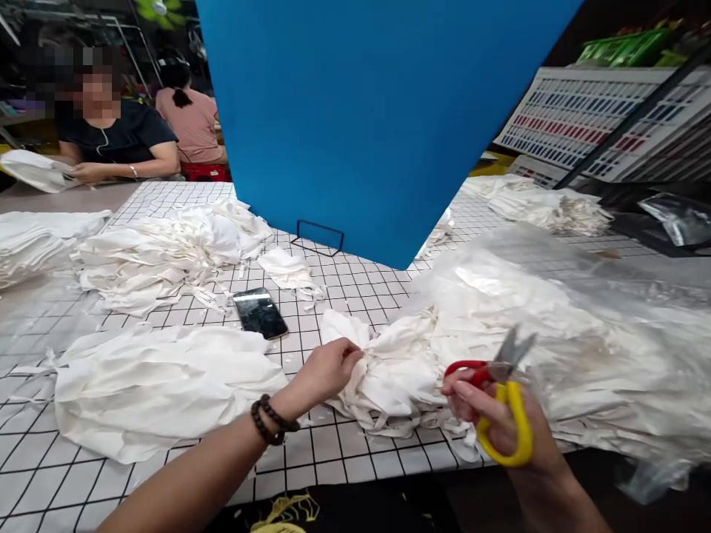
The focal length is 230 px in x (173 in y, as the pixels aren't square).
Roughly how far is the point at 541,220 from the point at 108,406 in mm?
1312

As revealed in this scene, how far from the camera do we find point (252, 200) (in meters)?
0.679

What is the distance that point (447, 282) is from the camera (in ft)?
1.515

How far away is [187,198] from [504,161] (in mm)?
1916

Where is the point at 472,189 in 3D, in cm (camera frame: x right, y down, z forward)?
(53.4, -48.3, 118.5)

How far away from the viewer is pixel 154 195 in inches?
31.08

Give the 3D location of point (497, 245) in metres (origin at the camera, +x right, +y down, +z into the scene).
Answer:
(0.425, -0.083, 0.781)

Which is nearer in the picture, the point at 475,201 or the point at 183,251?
the point at 183,251

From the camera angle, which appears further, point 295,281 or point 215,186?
point 215,186

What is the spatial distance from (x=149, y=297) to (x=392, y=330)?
50.8 centimetres

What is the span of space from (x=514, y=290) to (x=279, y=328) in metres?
0.465

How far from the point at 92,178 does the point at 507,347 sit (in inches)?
52.67

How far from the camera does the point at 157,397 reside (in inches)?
11.82

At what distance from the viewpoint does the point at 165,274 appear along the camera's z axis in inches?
18.75

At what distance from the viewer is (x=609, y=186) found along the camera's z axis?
1344mm

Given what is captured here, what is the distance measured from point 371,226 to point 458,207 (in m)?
0.633

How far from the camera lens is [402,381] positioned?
14.33 inches

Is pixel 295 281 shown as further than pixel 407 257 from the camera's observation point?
No

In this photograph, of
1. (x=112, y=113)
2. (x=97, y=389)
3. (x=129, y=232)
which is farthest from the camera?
(x=112, y=113)

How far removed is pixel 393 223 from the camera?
21.84 inches

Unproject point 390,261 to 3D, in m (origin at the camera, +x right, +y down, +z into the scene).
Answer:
(0.089, -0.017, 0.645)

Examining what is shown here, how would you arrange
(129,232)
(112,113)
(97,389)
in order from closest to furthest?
1. (97,389)
2. (129,232)
3. (112,113)

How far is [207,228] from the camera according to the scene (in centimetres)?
54.0
